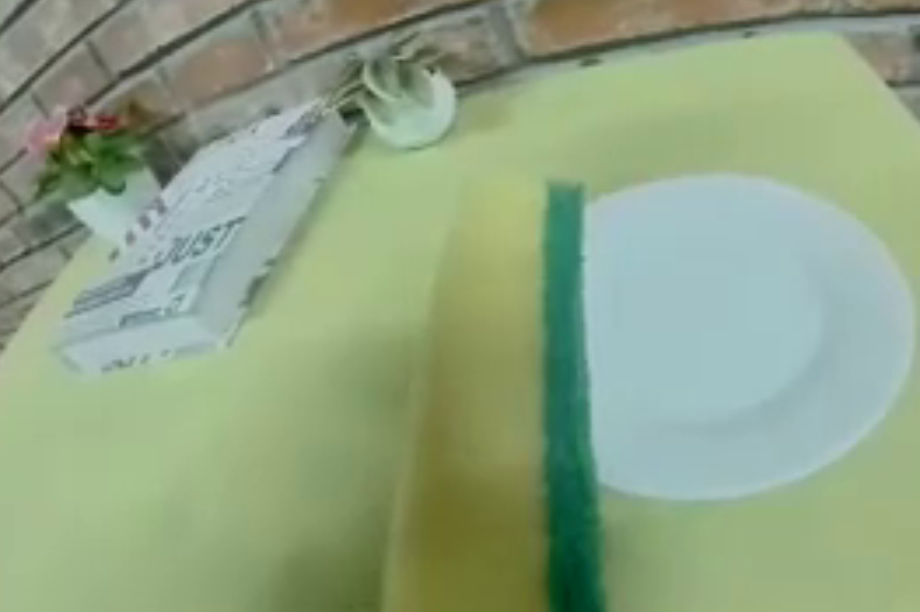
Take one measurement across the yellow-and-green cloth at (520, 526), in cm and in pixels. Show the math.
Actual span ≈ 4.2 cm
Edges: (393, 526), (599, 526)
Span in the image = 599 - 393 = 206 px
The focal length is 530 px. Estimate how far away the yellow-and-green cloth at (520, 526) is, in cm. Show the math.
Depth = focal length × actual span / span in the image = 530 × 4.2 / 206 = 10.8 cm
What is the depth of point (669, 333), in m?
0.191
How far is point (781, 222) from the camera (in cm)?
20.1
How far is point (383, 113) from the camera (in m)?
0.309
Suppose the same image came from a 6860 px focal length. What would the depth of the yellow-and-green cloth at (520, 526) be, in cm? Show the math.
Depth = focal length × actual span / span in the image = 6860 × 4.2 / 206 = 139.9 cm
